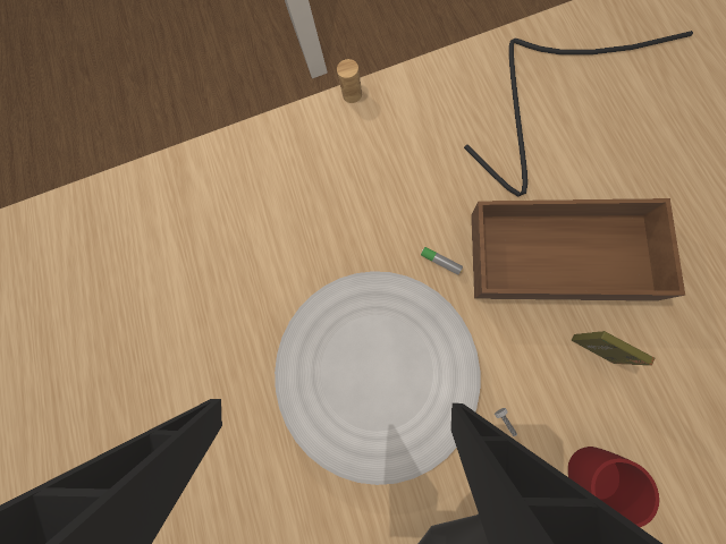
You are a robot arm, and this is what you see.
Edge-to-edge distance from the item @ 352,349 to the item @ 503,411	1 inch
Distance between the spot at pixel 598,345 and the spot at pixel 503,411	4 inches
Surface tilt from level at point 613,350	89°
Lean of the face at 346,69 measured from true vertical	90°
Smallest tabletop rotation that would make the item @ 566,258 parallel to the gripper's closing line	1°
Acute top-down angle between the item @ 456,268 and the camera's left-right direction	30°
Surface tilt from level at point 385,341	0°
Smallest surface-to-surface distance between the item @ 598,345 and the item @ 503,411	4 inches
